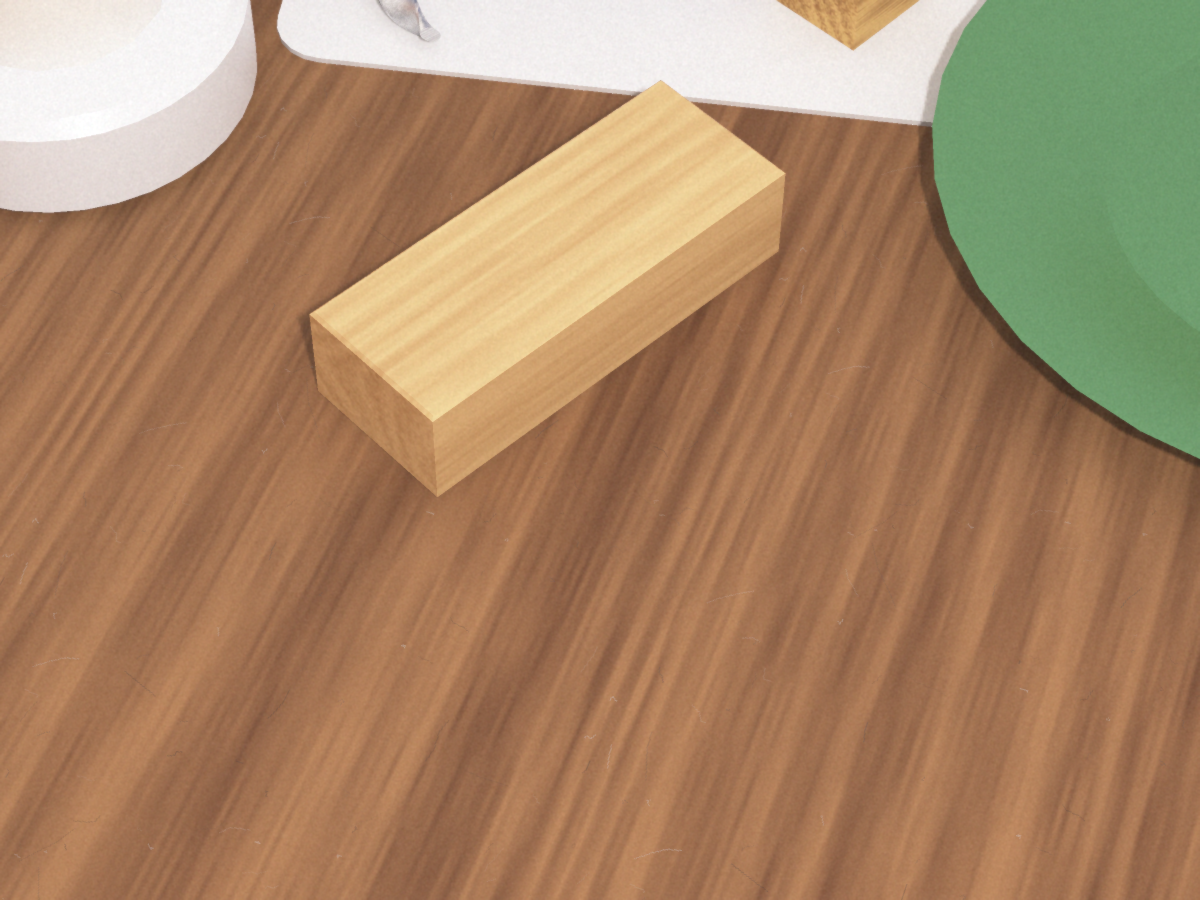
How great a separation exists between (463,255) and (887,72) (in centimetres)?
15.4

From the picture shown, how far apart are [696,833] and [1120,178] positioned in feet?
0.766

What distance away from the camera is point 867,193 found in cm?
75.7

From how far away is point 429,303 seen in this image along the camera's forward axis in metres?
0.689

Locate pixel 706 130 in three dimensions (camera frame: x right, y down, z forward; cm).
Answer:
(2.8, -8.4, 72.7)

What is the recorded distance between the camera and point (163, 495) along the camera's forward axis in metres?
0.692

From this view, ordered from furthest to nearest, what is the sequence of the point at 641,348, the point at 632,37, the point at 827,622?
the point at 632,37 → the point at 641,348 → the point at 827,622

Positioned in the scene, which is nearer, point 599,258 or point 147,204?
point 599,258

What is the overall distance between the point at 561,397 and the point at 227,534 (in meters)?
0.091

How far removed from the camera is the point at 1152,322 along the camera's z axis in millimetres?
718

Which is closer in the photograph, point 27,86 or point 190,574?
point 190,574

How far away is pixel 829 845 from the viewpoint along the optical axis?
633 millimetres

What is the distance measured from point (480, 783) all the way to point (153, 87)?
8.42 inches

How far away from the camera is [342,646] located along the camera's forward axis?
2.182ft

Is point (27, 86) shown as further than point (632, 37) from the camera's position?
No

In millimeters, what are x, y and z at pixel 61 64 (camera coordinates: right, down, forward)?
(-142, -102, 734)

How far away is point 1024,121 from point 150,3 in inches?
9.37

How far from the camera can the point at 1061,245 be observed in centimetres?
73.0

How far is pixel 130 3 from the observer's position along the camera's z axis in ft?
2.402

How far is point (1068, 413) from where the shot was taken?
71.1cm

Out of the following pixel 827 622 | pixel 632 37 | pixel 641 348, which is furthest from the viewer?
pixel 632 37

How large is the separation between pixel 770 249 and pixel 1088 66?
0.110 meters

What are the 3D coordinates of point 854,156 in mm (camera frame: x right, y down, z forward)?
(70, -81, 766)
